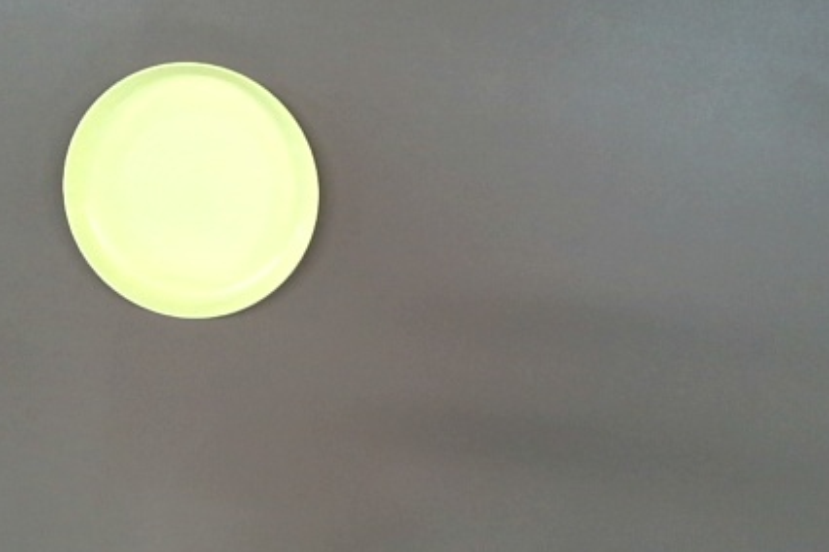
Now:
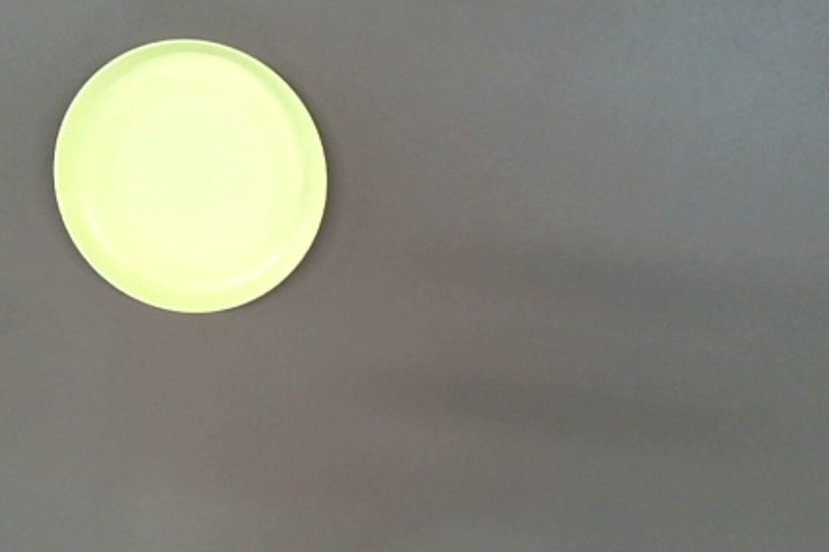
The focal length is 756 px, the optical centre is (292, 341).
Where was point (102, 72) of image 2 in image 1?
[108, 93]
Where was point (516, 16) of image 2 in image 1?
[492, 40]
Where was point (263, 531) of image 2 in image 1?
[260, 534]
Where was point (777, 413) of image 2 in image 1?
[751, 414]
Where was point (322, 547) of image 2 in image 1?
[316, 549]
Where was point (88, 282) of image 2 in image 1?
[93, 291]
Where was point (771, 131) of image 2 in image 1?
[732, 145]
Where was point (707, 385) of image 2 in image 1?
[683, 388]
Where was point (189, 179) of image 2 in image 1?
[189, 192]
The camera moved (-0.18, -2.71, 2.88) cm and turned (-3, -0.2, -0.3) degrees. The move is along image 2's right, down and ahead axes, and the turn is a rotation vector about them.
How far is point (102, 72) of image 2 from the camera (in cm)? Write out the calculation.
Match in image 1: (108, 93)
Lens distortion: small
With the camera's turn undone = (108, 93) rotated by (3, 0.2, 0.3) degrees = (109, 48)
Parallax in y = 48 − 72 = -24 px
Pixels from centre = 48 − 341 = -293 px
Depth = (focal length × move down − pixels from centre × move ahead) ÷ parallax = (756 × (-2.71) − (-293) × 2.88) ÷ (-24) = (-2048.76 − (-843.84)) ÷ (-24) = -1204.92 ÷ (-24) = 50.2 cm
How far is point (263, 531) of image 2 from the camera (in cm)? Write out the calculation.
Match in image 1: (260, 534)
Lens distortion: small
With the camera's turn undone = (260, 534) rotated by (3, 0.2, 0.3) degrees = (262, 492)
Parallax in y = 492 − 531 = -39 px
Pixels from centre = 492 − 341 = 151 px
Depth = (focal length × move down − pixels from centre × move ahead) ÷ parallax = (756 × (-2.71) − 151 × 2.88) ÷ (-39) = (-2048.76 − 434.88) ÷ (-39) = -2483.64 ÷ (-39) = 63.7 cm
